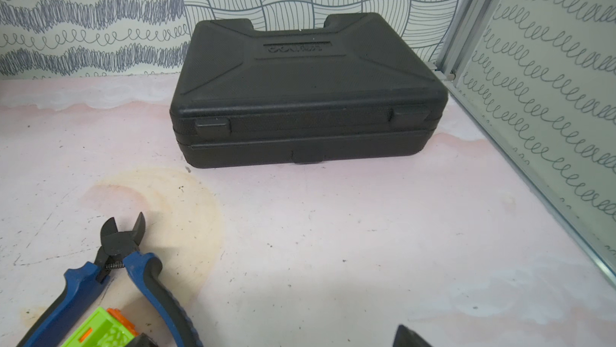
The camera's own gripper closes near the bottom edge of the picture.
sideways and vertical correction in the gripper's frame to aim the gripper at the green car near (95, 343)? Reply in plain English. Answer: To line the gripper up with the green car near (95, 343) in its own frame, it should move 3.6 inches to the left and 1.2 inches down.
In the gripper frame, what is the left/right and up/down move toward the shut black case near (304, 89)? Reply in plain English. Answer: Go 1.0 inches to the right and 2.8 inches up.
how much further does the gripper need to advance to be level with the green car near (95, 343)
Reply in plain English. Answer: Around 0.9 inches forward.
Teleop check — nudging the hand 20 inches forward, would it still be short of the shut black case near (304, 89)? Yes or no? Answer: No
